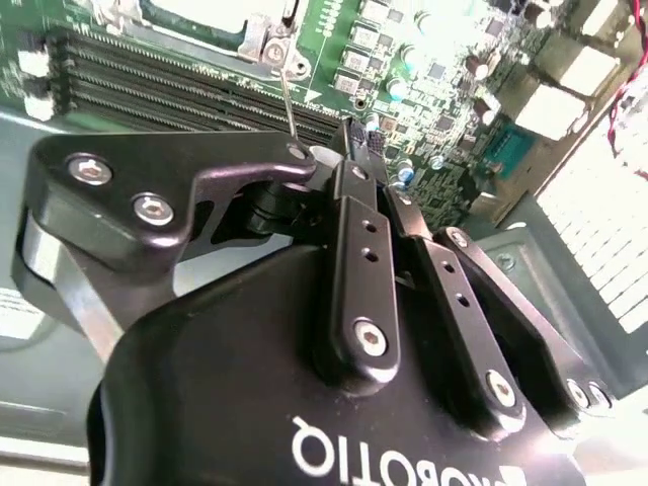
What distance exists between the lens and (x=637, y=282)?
13.0cm

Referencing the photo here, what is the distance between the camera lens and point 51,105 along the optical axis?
178 mm

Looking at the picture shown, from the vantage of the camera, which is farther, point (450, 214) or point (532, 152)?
point (450, 214)

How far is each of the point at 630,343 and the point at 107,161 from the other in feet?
0.514

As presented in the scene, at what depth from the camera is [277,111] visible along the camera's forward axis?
19.4 cm

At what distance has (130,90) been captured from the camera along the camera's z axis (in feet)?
0.613

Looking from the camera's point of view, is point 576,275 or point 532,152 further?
point 532,152

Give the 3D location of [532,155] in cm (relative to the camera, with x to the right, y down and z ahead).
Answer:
(10.0, -4.1, 19.0)

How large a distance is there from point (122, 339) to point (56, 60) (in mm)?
164

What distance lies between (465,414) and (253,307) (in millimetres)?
44

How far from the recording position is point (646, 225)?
0.431ft

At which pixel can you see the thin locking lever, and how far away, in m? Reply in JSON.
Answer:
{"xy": [289, 101], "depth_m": 0.189}

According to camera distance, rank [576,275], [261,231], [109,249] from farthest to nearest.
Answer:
1. [576,275]
2. [261,231]
3. [109,249]

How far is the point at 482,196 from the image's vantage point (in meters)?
0.197

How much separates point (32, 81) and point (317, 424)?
0.618ft

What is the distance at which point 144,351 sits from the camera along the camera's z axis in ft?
0.191

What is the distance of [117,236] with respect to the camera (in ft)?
0.229

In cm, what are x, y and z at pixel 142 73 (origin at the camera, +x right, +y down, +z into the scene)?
(-8.2, -7.7, 18.2)
